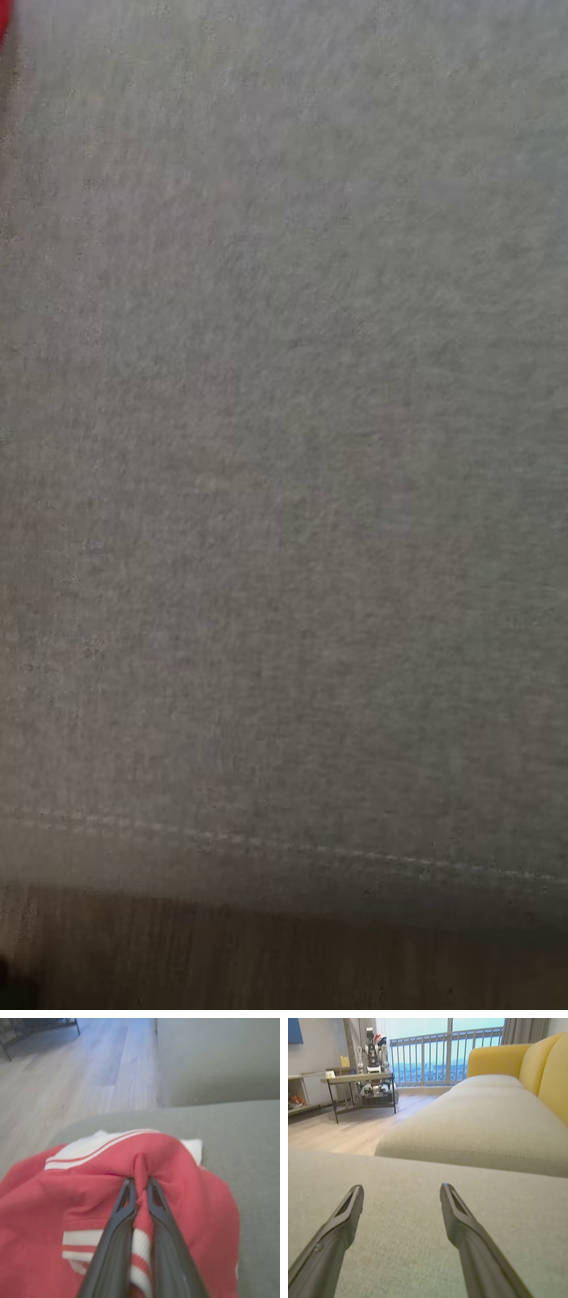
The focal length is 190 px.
Question: depth of the spot at x=310, y=1175
Measure in m. Use a full sentence.
Answer: The spot at x=310, y=1175 sits 0.28 metres from the camera.

Question: Between the spot at x=504, y=1066 and the spot at x=384, y=1040, what's closest to the camera? Use a full sentence.
Answer: Checking the spot at x=504, y=1066 against the spot at x=384, y=1040, the one with less depth is the spot at x=504, y=1066.

Question: Depth reading at the spot at x=303, y=1126? Measure in m. Use a full sentence.
Answer: Measured from the camera, the spot at x=303, y=1126 is 1.98 metres away.

Question: I'd like the distance from the camera to the spot at x=557, y=1224. Measure in m. Use a full sentence.
Answer: The spot at x=557, y=1224 has a depth from the camera of 0.20 metres.

Question: what depth is the spot at x=430, y=1056 at
Measure in m. Use a full sentence.
Answer: In this image, the depth of the spot at x=430, y=1056 is roughly 3.79 metres.

Question: Find the distance between the spot at x=301, y=1028 and the camera. Measure in m. Use a full sentence.
Answer: From where the picture was taken, the spot at x=301, y=1028 is about 2.44 metres away.

